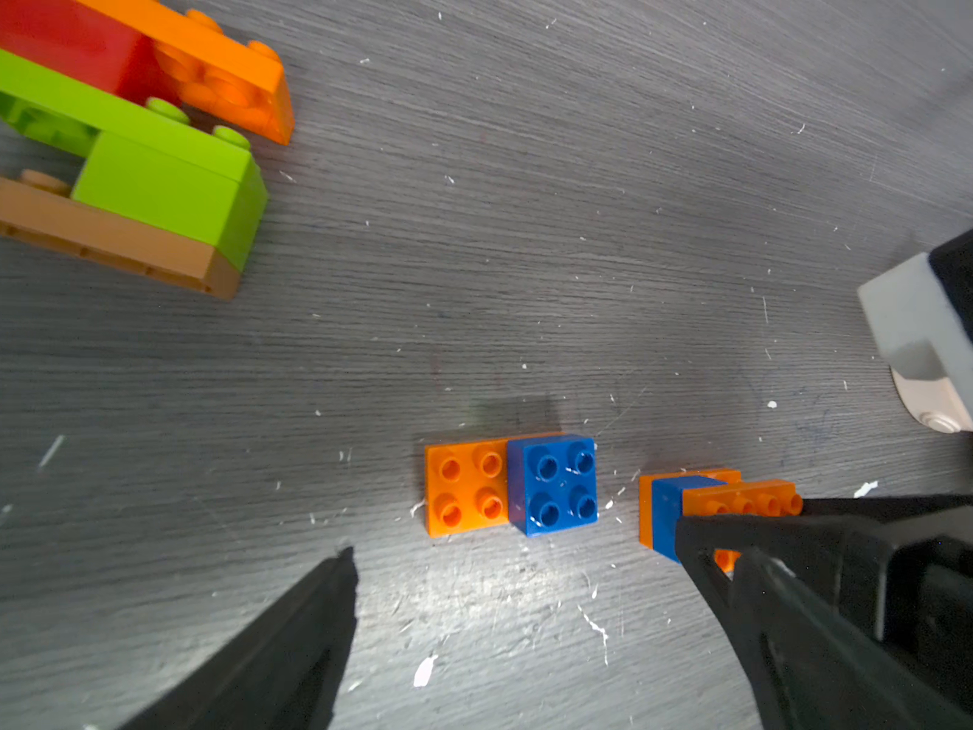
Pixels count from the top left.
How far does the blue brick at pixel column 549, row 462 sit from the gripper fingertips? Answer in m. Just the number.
0.061

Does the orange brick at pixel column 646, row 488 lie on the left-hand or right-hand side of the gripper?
right

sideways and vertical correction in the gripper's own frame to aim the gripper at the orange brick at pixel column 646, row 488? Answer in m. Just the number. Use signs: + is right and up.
(0.056, -0.060)

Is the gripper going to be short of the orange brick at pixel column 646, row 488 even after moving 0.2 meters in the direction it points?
No.

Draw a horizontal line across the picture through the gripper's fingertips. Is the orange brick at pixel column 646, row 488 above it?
Yes.

